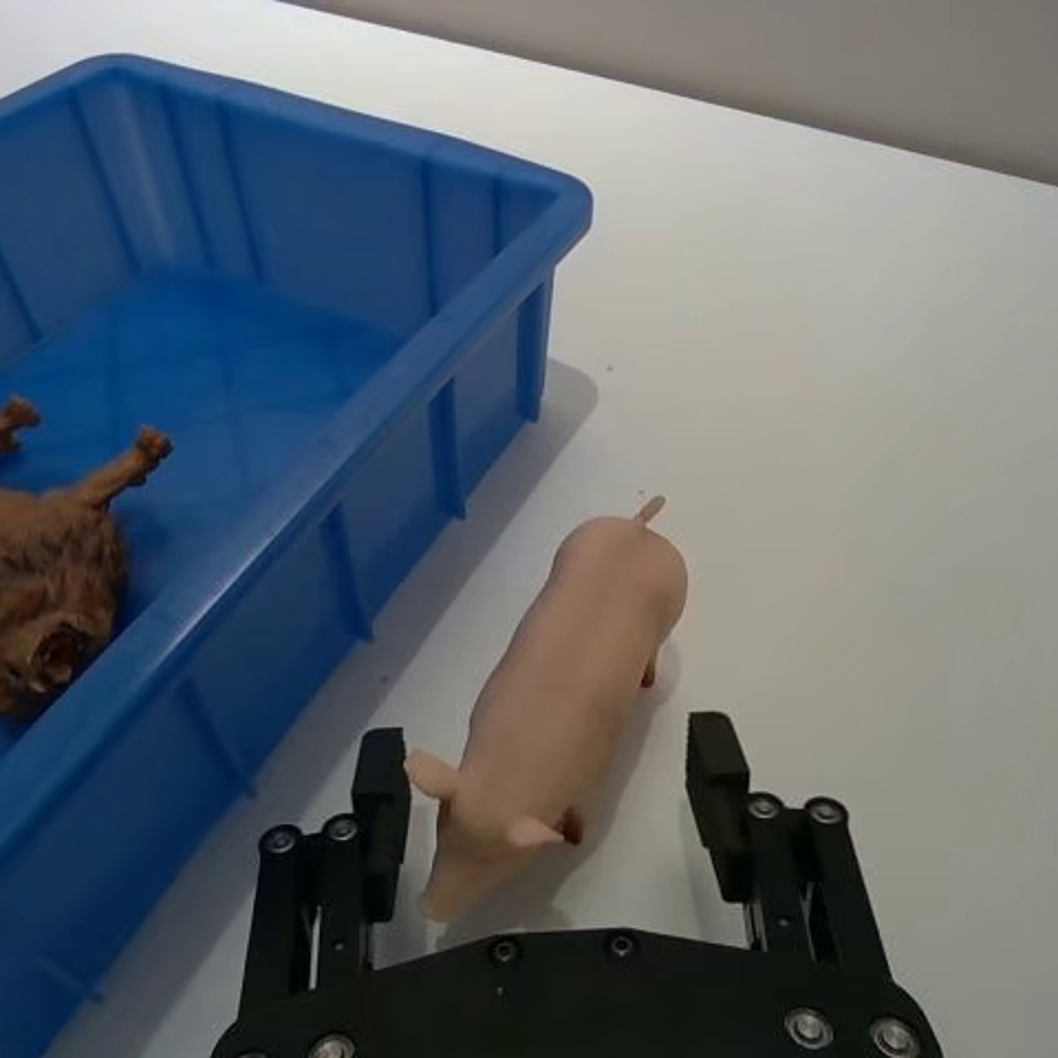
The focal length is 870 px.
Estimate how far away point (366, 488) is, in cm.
18.6
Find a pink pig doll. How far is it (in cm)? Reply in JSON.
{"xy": [585, 651], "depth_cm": 16.0}
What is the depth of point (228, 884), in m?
0.178
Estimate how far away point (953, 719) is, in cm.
20.8
